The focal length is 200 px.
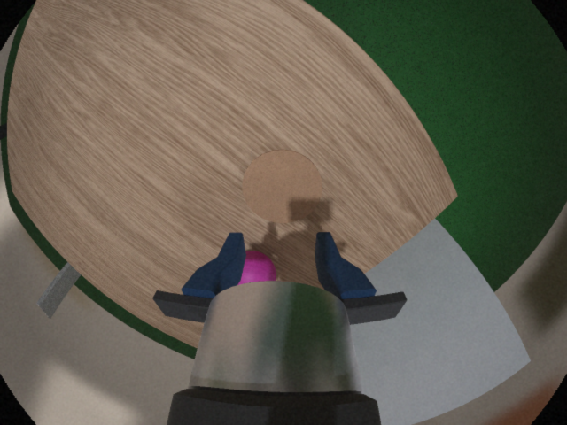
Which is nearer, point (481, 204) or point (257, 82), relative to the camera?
point (257, 82)

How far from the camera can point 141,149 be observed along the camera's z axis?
0.21m

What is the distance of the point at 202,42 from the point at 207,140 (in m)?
0.11

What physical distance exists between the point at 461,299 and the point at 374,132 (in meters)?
0.53

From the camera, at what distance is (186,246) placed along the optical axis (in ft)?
0.94

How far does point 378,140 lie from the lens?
0.20 metres

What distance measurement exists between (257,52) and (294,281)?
1.035 ft

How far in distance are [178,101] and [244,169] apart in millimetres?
112

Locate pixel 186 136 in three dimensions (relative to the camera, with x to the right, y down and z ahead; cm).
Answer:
(-11.0, -8.6, 20.1)

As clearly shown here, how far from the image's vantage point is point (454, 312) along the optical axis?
0.36 meters

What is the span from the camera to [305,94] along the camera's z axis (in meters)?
0.18

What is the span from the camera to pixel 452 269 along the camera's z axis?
43.5 cm

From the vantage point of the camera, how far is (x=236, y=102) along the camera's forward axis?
0.599 ft

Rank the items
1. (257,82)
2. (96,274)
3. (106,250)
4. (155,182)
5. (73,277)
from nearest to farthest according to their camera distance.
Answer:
(257,82), (155,182), (106,250), (96,274), (73,277)

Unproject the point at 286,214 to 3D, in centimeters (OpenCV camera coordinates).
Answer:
(0.4, 0.3, 24.6)

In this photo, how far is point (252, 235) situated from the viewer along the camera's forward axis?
0.27 m

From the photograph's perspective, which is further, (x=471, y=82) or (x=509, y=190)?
(x=509, y=190)
